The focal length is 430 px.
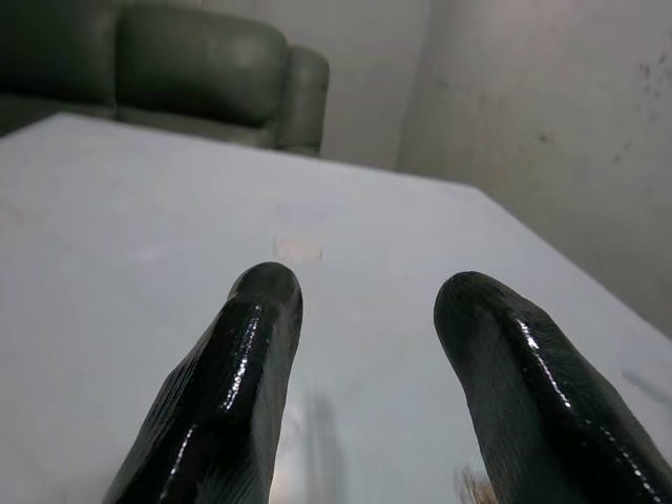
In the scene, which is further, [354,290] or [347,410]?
[354,290]

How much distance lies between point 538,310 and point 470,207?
78.1cm

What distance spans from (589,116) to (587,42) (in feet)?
0.491

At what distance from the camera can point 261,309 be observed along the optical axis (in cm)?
7.3

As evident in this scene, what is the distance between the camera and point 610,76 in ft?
2.682

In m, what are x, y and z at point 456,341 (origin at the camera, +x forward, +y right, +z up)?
(0.093, 0.025, -0.020)

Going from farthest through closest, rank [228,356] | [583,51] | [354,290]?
[583,51], [354,290], [228,356]

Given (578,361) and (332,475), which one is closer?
(578,361)

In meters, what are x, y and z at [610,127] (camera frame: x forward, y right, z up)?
(0.814, 0.517, 0.238)

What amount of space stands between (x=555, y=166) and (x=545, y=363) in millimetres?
920

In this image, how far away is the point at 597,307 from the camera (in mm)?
491

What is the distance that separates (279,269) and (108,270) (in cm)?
31.1

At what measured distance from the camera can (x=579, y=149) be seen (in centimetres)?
84.1

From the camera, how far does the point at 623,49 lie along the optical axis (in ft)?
2.650

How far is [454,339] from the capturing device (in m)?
0.095

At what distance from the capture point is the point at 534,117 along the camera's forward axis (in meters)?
0.913

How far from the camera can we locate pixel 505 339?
72 millimetres

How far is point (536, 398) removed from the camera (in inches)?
2.42

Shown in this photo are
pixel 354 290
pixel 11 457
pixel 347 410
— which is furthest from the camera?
pixel 354 290

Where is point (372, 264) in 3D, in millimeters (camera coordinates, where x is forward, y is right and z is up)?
(464, 33, -14)

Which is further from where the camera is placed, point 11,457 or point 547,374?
point 11,457

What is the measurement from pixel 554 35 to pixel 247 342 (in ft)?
3.455

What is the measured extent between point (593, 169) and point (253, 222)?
69.0cm
